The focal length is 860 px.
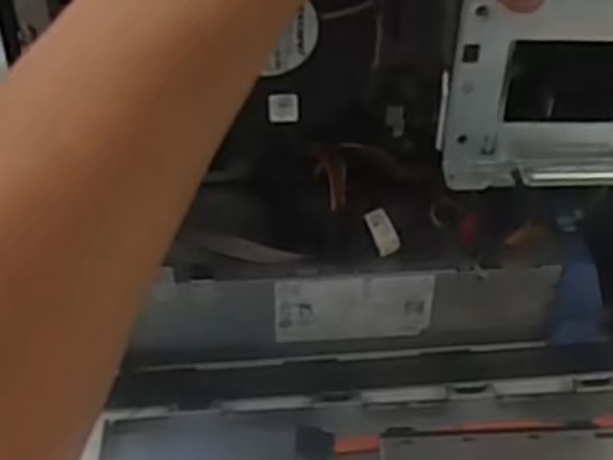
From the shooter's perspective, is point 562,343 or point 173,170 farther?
point 562,343

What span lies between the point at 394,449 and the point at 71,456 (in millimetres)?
231

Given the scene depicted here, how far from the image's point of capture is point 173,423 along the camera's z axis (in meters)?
0.435

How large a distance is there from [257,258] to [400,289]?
73mm

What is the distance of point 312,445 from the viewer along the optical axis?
428 mm

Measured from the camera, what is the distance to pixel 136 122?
0.607ft

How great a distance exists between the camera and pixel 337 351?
446 millimetres

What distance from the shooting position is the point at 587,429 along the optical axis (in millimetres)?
412

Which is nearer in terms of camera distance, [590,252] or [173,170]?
[173,170]

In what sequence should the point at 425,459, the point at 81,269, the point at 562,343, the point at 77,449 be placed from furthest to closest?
the point at 562,343, the point at 425,459, the point at 77,449, the point at 81,269

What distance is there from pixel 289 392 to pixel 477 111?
180 mm

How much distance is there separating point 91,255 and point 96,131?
0.025 metres

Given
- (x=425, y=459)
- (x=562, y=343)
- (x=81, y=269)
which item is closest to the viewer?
(x=81, y=269)

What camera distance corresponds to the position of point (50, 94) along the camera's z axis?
185 millimetres

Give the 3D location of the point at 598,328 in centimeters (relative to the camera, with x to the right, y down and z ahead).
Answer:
(15.5, 5.3, 44.2)

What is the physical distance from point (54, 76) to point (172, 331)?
248 mm

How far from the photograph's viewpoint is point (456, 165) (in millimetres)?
380

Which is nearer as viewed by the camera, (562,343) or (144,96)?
(144,96)

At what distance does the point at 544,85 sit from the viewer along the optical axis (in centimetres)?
39.7

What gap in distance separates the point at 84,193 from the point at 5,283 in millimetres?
22

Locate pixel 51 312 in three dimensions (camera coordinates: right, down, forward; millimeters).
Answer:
(-49, 16, 181)

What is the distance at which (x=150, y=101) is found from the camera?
186 millimetres

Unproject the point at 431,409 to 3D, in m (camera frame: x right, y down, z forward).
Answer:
(0.065, 0.093, 0.440)
